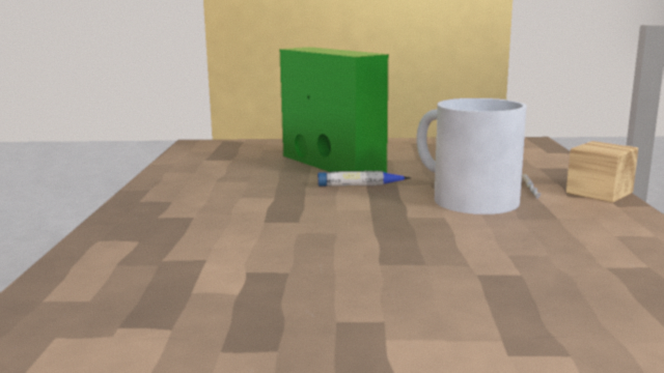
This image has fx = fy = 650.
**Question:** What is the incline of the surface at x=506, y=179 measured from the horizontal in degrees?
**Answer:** Approx. 90 deg

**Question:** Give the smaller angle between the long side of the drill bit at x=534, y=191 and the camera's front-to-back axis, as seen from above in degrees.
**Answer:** Approx. 5 deg

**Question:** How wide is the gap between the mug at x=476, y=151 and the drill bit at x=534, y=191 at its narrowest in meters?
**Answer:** Approx. 0.018 m

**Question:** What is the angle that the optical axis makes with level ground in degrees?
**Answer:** Approx. 16 deg

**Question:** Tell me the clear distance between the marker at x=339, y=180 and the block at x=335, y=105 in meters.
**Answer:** Approx. 0.009 m

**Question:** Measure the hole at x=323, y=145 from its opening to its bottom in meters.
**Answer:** Approx. 0.014 m

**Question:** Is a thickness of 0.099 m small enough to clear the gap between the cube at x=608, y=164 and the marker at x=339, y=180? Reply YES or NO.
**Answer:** YES

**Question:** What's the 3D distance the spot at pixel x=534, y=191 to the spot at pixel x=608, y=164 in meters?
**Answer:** Approx. 0.068 m

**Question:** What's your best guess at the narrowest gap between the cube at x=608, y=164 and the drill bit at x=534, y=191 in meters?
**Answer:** Approx. 0.027 m

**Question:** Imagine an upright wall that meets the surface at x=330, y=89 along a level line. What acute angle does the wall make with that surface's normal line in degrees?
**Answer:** Approx. 90 deg

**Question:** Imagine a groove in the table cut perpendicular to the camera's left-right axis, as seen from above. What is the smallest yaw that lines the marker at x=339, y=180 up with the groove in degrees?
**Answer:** Approx. 88 deg

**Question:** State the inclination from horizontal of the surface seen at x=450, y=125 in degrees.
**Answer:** Approx. 90 deg

